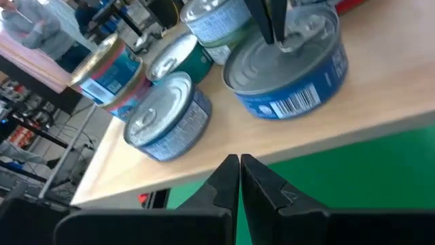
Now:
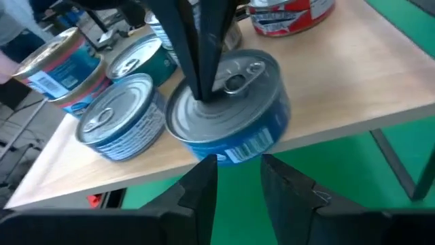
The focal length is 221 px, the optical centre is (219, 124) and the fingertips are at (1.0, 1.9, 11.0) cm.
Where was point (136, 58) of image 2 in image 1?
[173, 57]
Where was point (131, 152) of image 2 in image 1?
[176, 151]
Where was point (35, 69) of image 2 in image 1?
[85, 77]
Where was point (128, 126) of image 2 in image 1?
[171, 126]
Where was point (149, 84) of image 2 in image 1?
[188, 82]
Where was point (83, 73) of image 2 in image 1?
[125, 78]
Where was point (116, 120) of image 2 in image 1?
[159, 120]
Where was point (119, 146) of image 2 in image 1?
[164, 146]
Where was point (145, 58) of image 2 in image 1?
[183, 57]
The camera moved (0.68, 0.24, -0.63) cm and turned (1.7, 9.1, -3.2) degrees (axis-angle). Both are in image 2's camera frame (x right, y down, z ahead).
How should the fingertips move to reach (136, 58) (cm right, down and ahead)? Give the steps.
Same point in image 1: (173, 57)
Lens distortion: small
With the camera's turn undone = (173, 57) rotated by (-1.7, -9.1, 3.2) degrees = (139, 58)
Disparity in x = 139 − 136 = 3 px, too small to triangulate
Estimated depth ≈ 26.5 cm
Right of the camera = (x − centre x) × depth ÷ focal length = (136 − 219) × 26.5 ÷ 221 = -10.0 cm
Down from the camera = (y − centre y) × depth ÷ focal length = (58 − 124) × 26.5 ÷ 221 = -7.9 cm
Offset = (right, down, depth) − fingertips = (-10.0, -7.9, 26.5) − (1.0, 1.9, 11.0) = (-11.0, -9.8, 15.5) cm
Between the fingers? no
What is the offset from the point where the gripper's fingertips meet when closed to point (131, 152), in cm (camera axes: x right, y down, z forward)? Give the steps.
Same point in image 1: (176, 151)
Lens distortion: small
With the camera's turn undone = (176, 151) rotated by (-1.7, -9.1, 3.2) degrees = (136, 156)
Disparity in x = 136 − 131 = 5 px, too small to triangulate
Estimated depth ≈ 19.6 cm
Right of the camera = (x − centre x) × depth ÷ focal length = (131 − 219) × 19.6 ÷ 221 = -7.8 cm
Down from the camera = (y − centre y) × depth ÷ focal length = (152 − 124) × 19.6 ÷ 221 = 2.5 cm
Offset = (right, down, depth) − fingertips = (-7.8, 2.5, 19.6) − (1.0, 1.9, 11.0) = (-8.8, 0.6, 8.6) cm
Between the fingers? no
